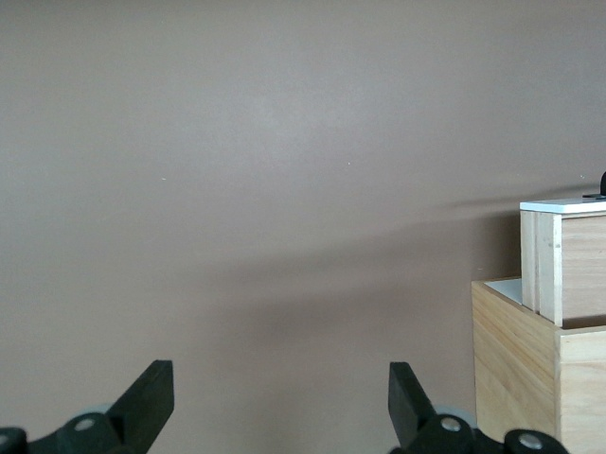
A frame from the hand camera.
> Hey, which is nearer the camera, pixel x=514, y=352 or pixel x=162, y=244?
pixel x=514, y=352
